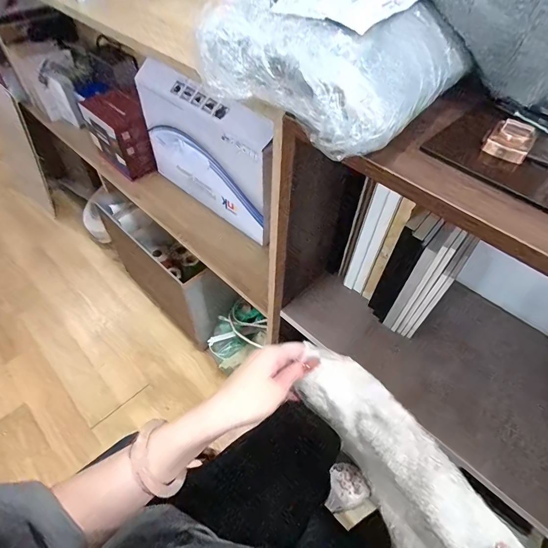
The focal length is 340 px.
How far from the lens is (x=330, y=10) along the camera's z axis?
0.300 metres

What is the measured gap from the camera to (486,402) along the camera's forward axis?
0.558 meters

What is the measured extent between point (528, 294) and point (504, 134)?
446 mm

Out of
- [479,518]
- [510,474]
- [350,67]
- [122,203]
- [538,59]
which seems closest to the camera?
[479,518]

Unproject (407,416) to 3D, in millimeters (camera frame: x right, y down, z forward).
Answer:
(122, 131, 315)

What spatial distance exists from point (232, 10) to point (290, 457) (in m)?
0.572

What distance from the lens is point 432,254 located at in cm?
47.8

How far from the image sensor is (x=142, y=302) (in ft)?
4.225

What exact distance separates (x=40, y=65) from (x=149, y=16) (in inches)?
23.87

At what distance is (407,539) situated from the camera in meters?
0.292

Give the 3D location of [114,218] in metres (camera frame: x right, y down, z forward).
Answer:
(-0.475, -0.164, 1.024)

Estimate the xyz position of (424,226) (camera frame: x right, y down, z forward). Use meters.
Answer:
(0.206, -0.066, 0.473)

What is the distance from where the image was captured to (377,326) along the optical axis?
0.646m

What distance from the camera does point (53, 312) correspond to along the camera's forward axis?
1.443 meters

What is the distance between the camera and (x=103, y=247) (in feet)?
4.850

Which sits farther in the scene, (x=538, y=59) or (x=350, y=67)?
(x=538, y=59)

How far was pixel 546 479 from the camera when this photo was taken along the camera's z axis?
0.494 m

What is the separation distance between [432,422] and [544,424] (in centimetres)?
16.6

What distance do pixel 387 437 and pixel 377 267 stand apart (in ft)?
1.108

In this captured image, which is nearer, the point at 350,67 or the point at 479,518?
the point at 479,518

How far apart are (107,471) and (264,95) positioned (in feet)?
1.268

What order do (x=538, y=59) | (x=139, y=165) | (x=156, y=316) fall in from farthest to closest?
(x=156, y=316) → (x=139, y=165) → (x=538, y=59)

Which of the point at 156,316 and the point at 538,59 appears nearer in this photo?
the point at 538,59
